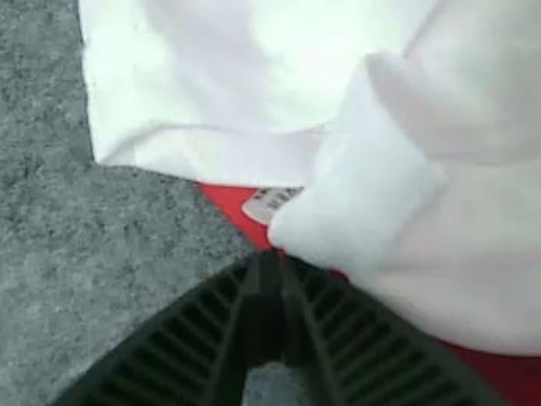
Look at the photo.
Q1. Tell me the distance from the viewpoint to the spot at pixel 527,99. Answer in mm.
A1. 130 mm.

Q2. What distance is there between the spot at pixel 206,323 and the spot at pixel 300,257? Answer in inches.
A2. 1.1 in.

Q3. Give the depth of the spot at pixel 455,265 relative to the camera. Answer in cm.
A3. 12.8 cm.

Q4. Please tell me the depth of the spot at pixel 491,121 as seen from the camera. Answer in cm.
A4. 13.0 cm.

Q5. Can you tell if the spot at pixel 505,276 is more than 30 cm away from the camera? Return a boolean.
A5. False

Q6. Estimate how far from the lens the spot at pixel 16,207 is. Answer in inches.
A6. 6.8 in.

